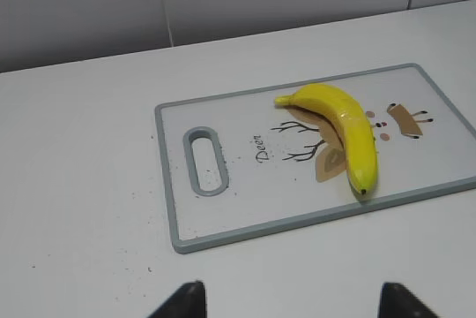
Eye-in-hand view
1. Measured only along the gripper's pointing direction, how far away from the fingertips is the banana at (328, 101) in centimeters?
41.1 centimetres
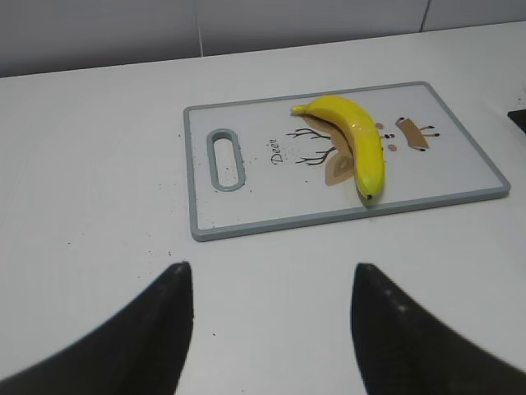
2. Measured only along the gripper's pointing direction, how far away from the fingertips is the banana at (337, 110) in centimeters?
41.3 centimetres
